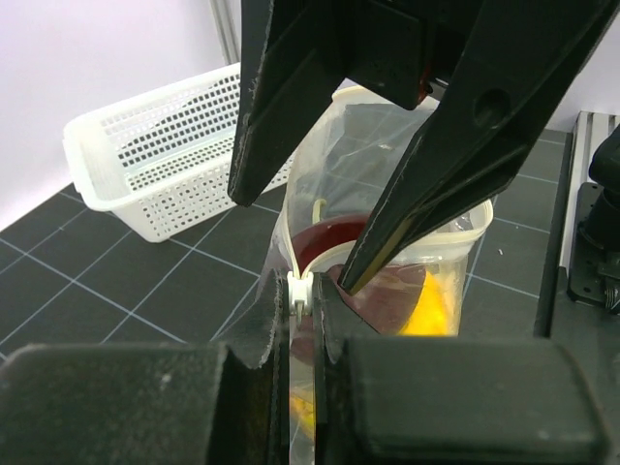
Operator: How far away does the spot at pixel (349, 332) sit from the point where this was shot (cm)? Return JSON.
Robot: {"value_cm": 8.6}
Operator: How far away does the spot at pixel (53, 419) sit from the point where this was shot (cm)? Return JSON.
Robot: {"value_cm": 3.0}
Operator: How far away does the spot at pixel (167, 111) sit from the point where this was shot (cm)? Return JSON.
Robot: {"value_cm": 61.6}
Operator: How far away does the spot at pixel (322, 260) sit from the point where this was shot (cm)? Return JSON.
Robot: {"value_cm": 14.6}
